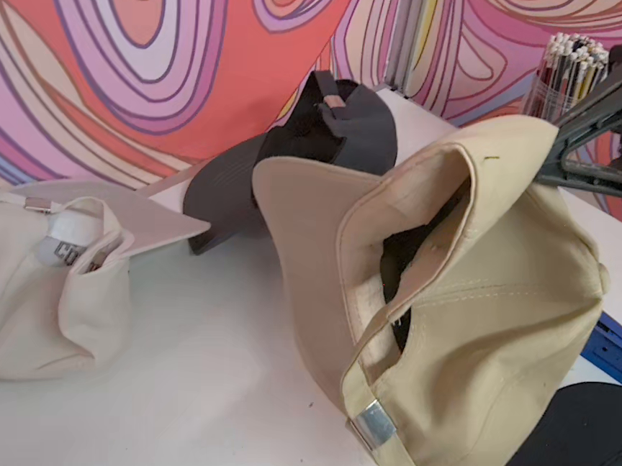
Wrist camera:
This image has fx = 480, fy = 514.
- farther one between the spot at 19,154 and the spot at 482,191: The spot at 19,154.
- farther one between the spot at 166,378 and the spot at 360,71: The spot at 360,71.
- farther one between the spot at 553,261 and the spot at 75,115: The spot at 75,115.
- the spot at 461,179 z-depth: 18.7cm.
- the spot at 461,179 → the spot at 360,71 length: 66.9cm.
